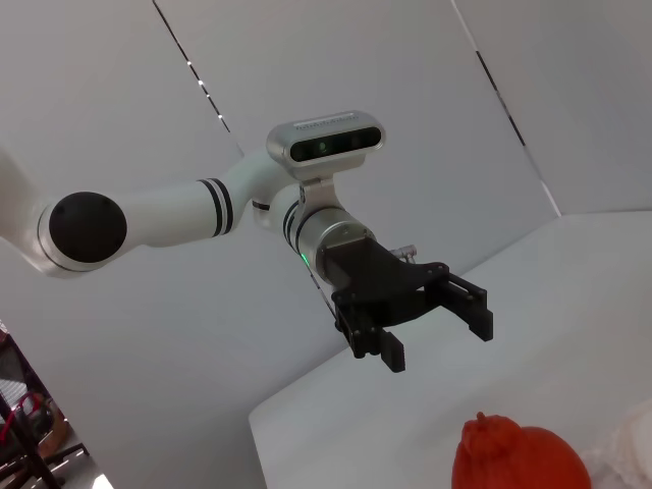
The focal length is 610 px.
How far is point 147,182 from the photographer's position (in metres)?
0.882

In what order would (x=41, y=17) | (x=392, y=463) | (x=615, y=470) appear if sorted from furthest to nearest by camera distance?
1. (x=41, y=17)
2. (x=392, y=463)
3. (x=615, y=470)

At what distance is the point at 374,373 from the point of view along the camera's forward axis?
78.9 centimetres

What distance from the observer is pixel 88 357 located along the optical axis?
0.884 meters

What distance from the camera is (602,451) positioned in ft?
1.429

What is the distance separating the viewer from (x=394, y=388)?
0.714 m

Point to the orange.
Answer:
(520, 462)

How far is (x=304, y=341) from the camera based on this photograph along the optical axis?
0.951m

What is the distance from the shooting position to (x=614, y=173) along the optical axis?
856 mm

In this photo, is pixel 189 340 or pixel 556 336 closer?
pixel 556 336

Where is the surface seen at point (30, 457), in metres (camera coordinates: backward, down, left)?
(-2.836, 0.967, 1.379)

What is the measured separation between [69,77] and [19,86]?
6.5 cm

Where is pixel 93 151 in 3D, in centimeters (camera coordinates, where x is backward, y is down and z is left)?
(-86.2, -13.1, 33.2)

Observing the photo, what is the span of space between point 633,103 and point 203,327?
2.132 ft

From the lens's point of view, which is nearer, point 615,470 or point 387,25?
point 615,470

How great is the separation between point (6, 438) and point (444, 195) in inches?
103.89

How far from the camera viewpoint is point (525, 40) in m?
0.870

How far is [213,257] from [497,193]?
0.464 metres
